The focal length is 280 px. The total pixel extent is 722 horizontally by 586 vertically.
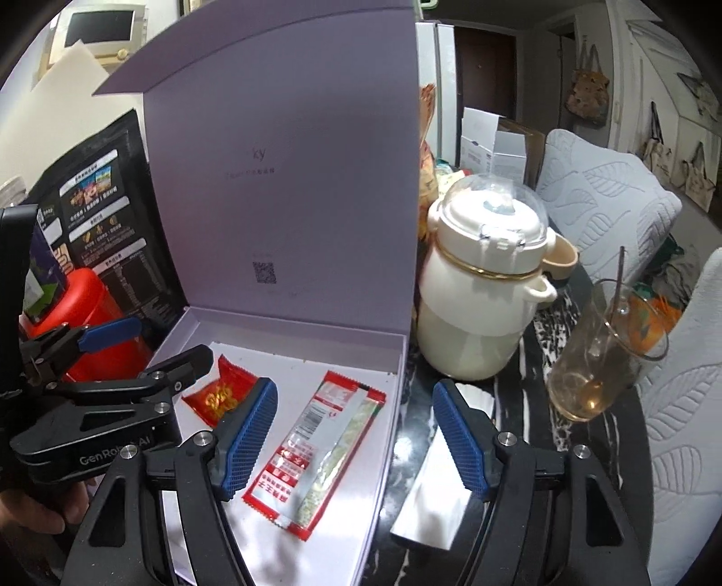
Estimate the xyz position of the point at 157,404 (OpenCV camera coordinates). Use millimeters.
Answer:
(-80, 39, 86)

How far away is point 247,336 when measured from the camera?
0.839ft

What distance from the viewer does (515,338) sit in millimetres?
187

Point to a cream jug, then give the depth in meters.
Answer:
[483, 306], 0.164 meters

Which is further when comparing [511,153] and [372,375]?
[511,153]

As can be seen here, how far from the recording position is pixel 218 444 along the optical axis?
2.86 inches

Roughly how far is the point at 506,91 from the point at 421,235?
3.673 meters

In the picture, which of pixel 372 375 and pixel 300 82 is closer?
pixel 300 82

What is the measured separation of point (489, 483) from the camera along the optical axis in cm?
6.2

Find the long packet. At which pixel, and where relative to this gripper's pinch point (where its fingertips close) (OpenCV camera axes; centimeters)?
(316, 450), offset (-3.1, 7.1, 5.9)

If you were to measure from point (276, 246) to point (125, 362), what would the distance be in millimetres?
187

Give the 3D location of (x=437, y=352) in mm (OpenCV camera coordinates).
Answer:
(66, 36, 216)

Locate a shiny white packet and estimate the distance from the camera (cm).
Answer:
[433, 491], 15.1 cm

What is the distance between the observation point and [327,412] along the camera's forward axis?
0.694ft

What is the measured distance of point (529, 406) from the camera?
20.3 centimetres

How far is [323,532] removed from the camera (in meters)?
0.148

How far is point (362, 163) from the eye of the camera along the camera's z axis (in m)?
0.141

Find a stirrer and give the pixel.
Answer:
(620, 275)

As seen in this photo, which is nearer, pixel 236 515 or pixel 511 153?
pixel 236 515

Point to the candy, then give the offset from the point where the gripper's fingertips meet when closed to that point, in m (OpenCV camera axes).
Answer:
[221, 394], offset (-0.113, 0.037, 0.077)

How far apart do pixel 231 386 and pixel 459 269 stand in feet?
0.656

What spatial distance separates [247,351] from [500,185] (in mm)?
269
